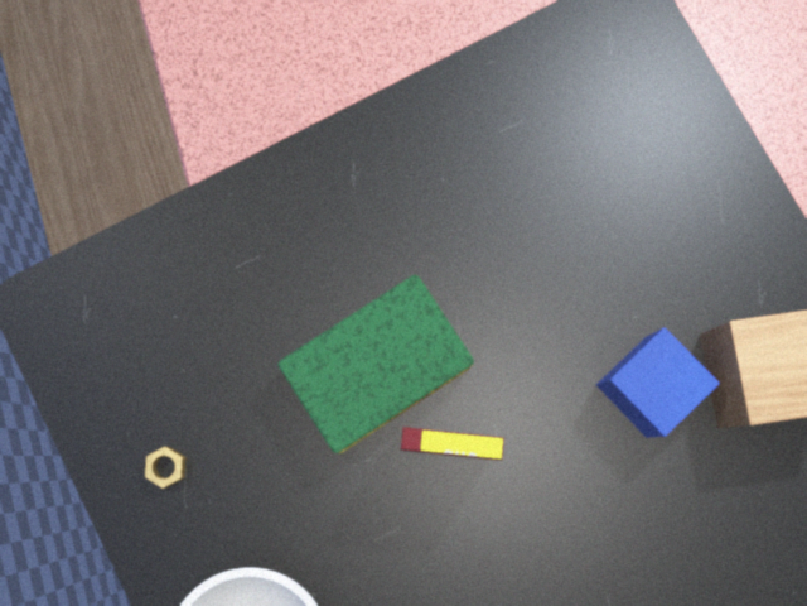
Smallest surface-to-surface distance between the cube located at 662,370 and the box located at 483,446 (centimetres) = 7
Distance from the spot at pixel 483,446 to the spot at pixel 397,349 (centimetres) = 8
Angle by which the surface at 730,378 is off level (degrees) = 90
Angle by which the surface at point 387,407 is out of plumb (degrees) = 90
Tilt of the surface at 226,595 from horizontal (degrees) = 60
